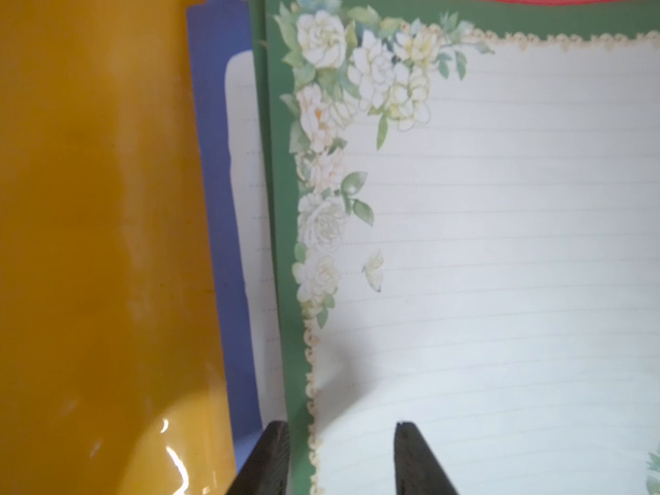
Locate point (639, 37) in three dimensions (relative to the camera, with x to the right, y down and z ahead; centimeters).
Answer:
(10.7, -6.8, 10.9)

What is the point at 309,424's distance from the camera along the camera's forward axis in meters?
0.110

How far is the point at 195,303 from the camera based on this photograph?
0.104 m

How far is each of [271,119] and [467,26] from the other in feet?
0.226

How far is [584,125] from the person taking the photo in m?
0.109

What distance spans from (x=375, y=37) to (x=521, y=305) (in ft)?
0.324

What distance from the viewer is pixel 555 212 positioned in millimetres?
111

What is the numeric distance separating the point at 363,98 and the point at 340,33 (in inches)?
0.74

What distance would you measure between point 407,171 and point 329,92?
0.111ft

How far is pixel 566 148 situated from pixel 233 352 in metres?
0.132

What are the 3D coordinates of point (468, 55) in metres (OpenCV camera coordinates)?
(0.045, -0.058, 0.103)

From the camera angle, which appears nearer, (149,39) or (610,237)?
(149,39)

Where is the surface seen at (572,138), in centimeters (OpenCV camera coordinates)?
(8.5, -3.6, 10.9)

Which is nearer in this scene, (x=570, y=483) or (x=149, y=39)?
(x=149, y=39)

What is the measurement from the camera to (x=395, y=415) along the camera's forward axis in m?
0.113

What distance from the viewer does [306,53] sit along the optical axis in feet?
0.317

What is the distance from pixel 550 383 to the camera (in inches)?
4.63

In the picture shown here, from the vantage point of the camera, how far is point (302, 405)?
10.9cm

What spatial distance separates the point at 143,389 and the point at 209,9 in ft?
0.368

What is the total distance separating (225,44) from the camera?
0.095 meters
